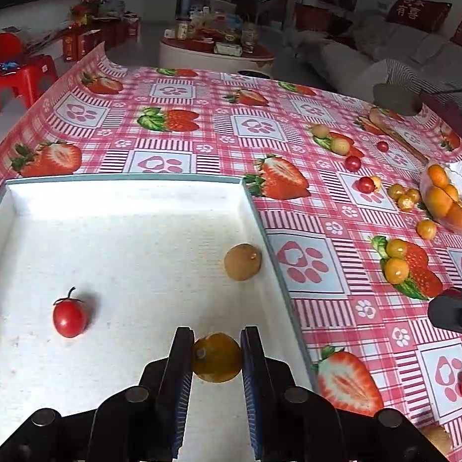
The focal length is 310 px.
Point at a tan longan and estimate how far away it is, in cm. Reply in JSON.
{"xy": [242, 262], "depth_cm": 21.5}
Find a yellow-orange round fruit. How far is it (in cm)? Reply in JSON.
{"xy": [217, 358], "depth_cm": 11.1}
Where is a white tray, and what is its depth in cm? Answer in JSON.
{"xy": [125, 195], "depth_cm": 24.6}
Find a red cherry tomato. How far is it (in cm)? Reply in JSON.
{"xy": [70, 317], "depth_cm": 16.5}
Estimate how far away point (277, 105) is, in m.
0.49
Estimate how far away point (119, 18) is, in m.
2.60
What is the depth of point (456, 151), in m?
0.51
